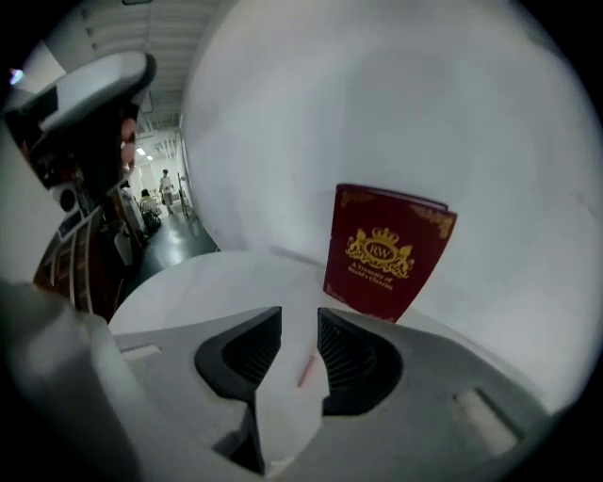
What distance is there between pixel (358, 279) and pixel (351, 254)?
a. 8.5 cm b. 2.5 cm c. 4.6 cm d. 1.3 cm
c. 4.6 cm
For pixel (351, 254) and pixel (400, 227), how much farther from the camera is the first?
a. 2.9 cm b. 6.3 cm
b. 6.3 cm
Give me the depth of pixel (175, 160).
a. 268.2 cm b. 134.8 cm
a. 268.2 cm
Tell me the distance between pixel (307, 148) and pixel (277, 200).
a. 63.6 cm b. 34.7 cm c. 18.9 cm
c. 18.9 cm
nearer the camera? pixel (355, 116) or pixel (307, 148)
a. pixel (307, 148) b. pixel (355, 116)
b. pixel (355, 116)
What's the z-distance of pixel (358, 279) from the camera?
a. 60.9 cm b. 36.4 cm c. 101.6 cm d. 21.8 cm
d. 21.8 cm
